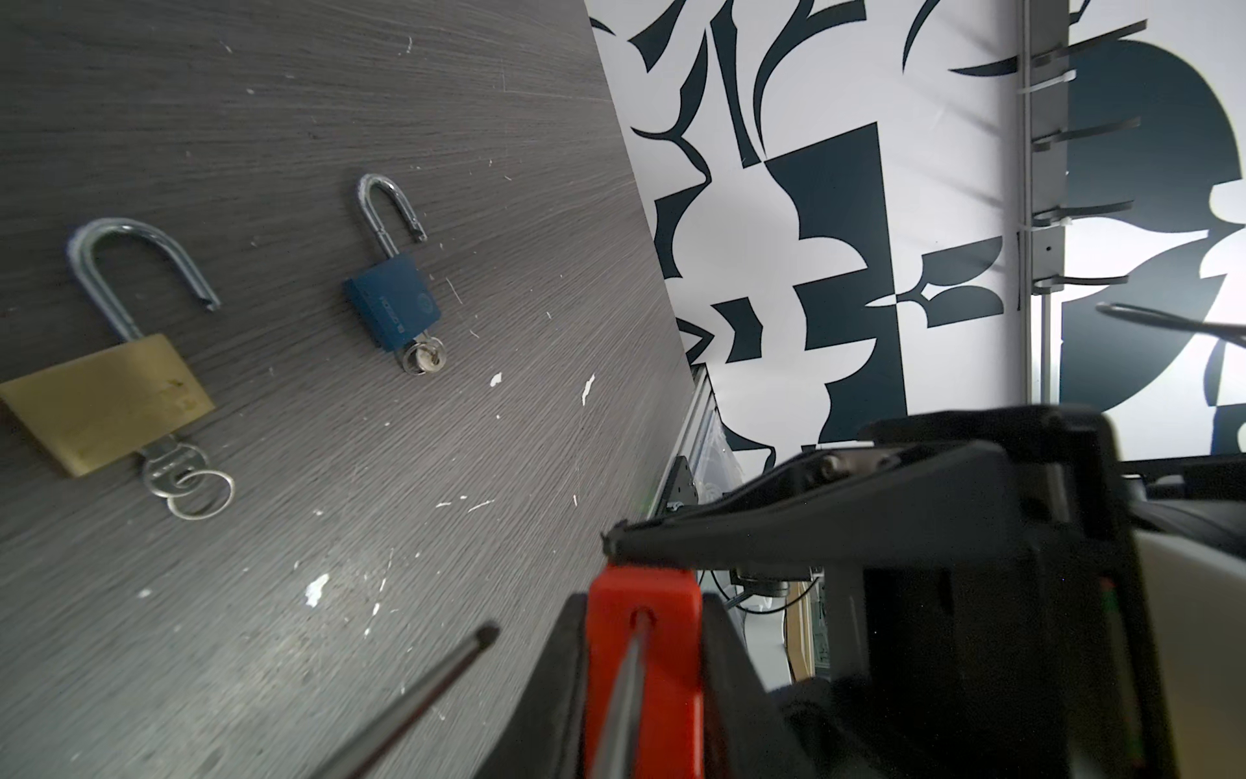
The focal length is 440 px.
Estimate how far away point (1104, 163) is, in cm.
47.8
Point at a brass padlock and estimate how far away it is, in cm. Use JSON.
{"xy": [127, 407], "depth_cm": 12.7}
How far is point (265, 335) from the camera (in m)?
0.169
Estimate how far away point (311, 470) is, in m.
0.177
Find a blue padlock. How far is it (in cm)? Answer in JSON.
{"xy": [396, 304], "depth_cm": 20.8}
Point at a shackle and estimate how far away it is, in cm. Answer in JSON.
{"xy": [175, 255], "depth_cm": 14.7}
